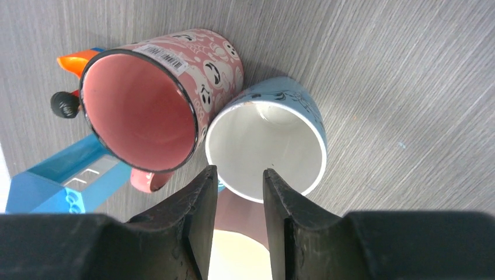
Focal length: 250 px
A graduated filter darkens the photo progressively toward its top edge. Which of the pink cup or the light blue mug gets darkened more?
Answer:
the pink cup
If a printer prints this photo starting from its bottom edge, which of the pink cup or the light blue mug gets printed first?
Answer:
the light blue mug
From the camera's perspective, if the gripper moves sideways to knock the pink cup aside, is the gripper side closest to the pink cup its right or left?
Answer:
left
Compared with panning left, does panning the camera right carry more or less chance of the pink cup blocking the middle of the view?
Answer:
less
